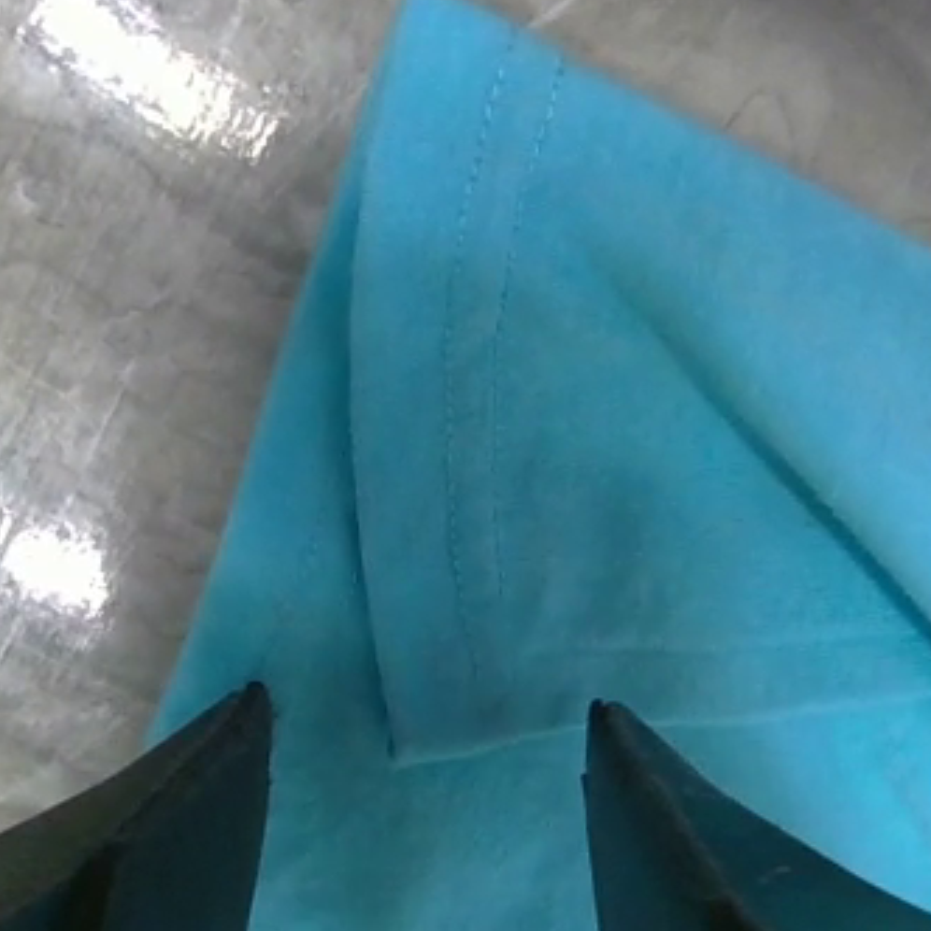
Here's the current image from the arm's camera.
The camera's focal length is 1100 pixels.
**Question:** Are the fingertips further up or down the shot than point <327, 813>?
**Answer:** up

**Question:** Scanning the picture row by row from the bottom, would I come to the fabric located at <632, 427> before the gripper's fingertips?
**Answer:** no

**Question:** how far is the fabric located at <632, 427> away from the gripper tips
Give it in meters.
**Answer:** approx 0.048 meters

